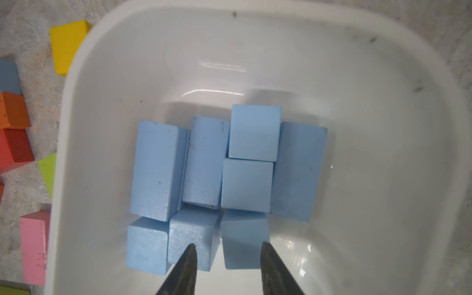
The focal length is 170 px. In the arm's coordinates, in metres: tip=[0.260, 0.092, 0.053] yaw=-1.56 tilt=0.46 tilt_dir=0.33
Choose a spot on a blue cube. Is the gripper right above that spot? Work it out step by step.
Blue cube: pixel (245, 237)
Going straight down, the gripper lands at: (232, 240)
Error right in the image ≈ 0.008 m
Error up in the image ≈ 0.002 m
Image right, in the arm's axes = (cos(yaw), sin(yaw)) = (cos(-1.56), sin(-1.56)) = (0.011, -1.000)
Image up, in the arm's axes = (-sin(yaw), cos(yaw)) = (1.000, 0.011)
Move = error right × image right + error up × image up = 0.008 × (0.011, -1.000) + 0.002 × (1.000, 0.011) = (0.002, -0.008) m
Goal = tip + move = (0.260, 0.092) + (0.002, -0.008) = (0.262, 0.084) m
Distance to move = √(0.002² + (-0.008)²) = 0.008 m
Lined up (within 0.02 m)? 0.008 < 0.02, so yes
